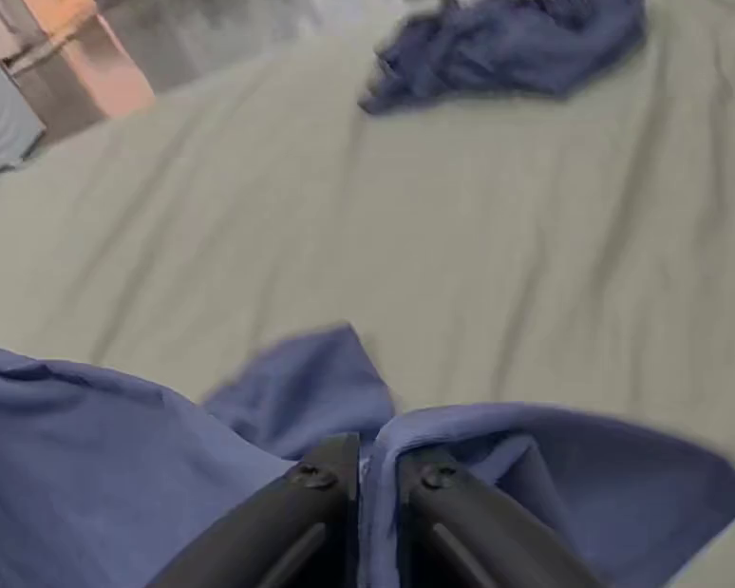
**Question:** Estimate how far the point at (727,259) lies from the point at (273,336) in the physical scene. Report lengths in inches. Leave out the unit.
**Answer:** 14.5

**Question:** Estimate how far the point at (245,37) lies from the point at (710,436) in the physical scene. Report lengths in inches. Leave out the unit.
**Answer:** 108.2

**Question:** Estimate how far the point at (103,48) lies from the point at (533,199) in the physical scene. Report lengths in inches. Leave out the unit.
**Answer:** 181.1

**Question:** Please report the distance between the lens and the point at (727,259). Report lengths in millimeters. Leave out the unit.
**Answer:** 338

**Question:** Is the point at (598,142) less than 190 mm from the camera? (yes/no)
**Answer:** No.

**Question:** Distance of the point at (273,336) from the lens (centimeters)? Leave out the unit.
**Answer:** 46.0

